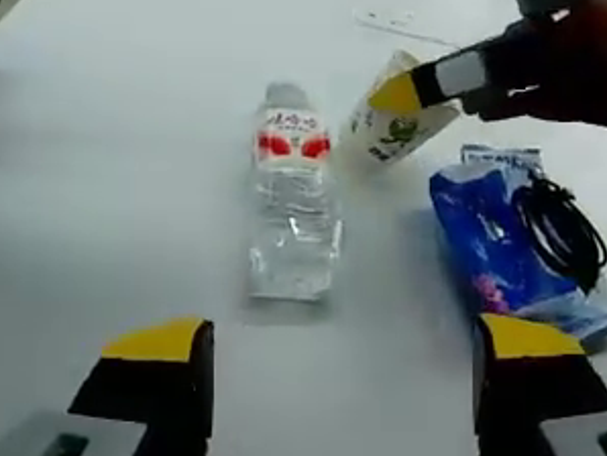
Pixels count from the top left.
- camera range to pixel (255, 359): 22.8 centimeters
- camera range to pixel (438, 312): 27.5 centimeters
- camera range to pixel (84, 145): 28.3 centimeters
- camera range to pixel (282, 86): 31.7 centimeters
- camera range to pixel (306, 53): 44.5 centimeters
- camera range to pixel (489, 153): 37.4 centimeters
